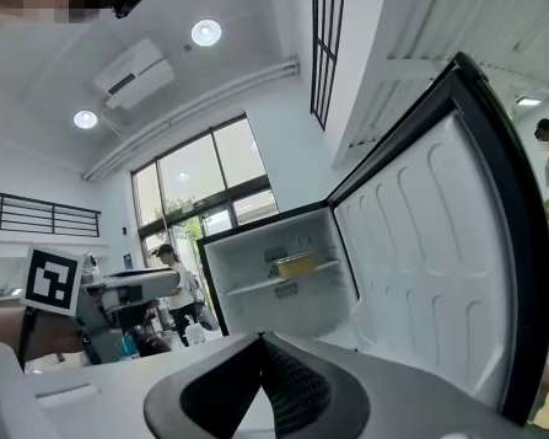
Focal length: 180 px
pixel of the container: (x=296, y=266)
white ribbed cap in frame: N
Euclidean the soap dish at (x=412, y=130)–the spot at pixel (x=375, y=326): not in this picture
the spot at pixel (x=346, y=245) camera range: 42.3 centimeters
